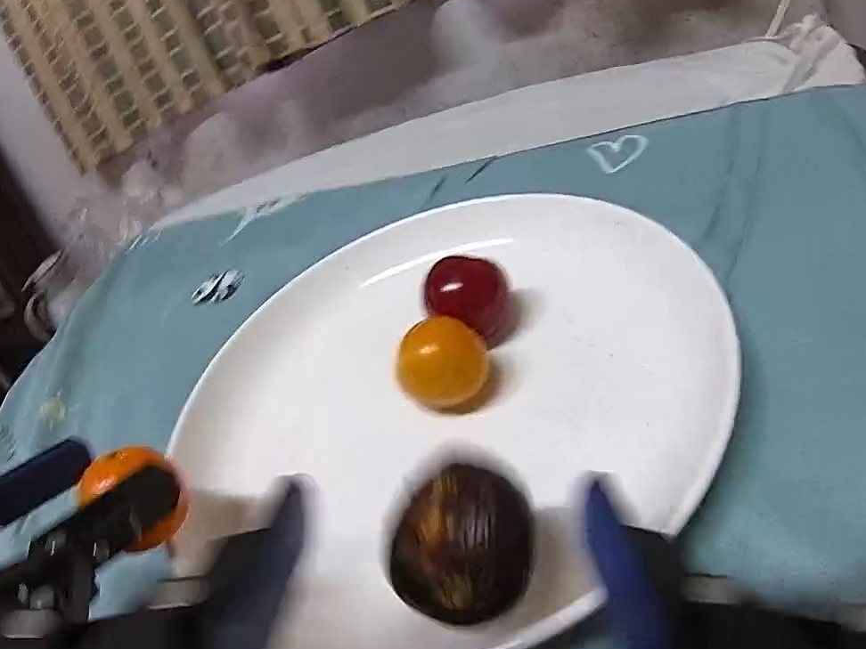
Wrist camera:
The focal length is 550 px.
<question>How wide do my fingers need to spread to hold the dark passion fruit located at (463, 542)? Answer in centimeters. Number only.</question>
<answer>3.9</answer>
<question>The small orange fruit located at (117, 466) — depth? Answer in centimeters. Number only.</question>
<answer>15.8</answer>
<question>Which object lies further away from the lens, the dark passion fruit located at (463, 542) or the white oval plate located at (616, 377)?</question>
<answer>white oval plate</answer>
